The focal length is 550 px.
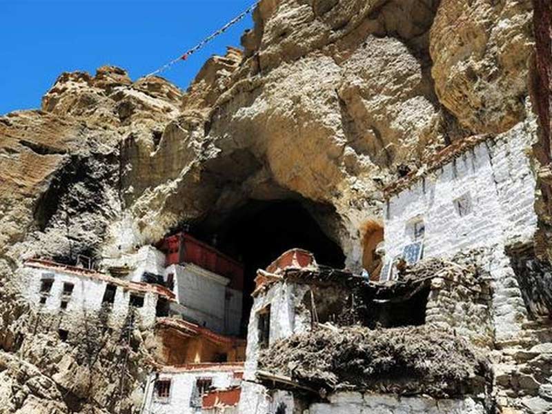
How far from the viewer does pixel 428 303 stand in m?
15.3

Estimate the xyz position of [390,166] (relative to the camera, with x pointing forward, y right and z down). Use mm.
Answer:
(25781, 5376, -1889)

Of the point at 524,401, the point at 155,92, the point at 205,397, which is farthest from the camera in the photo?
the point at 155,92

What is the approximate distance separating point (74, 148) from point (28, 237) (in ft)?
23.9

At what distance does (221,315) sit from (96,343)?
8.88 meters

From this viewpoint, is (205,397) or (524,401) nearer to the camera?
(524,401)

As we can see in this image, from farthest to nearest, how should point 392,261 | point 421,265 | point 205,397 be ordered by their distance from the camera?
point 205,397, point 392,261, point 421,265

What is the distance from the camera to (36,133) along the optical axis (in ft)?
121

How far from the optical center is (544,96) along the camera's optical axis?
26.3ft

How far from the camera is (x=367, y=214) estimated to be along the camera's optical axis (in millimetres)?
26438

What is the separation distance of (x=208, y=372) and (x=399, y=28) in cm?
2002

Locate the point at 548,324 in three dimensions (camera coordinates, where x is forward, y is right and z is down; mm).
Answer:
(13711, 6775, 2928)

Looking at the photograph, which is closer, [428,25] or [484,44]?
[484,44]

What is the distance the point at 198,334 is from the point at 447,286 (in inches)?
754

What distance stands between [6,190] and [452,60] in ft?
85.1

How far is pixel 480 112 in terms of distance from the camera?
20.3 metres

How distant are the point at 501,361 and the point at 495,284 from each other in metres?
2.26

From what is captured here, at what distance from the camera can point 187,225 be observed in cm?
3662

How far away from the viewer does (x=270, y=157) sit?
32250 mm

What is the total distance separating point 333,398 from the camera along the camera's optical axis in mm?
13547

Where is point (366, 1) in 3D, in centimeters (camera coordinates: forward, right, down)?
(2958, 487, -1102)

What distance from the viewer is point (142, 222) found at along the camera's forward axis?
3647 cm

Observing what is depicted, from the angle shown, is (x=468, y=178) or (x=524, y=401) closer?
(x=524, y=401)
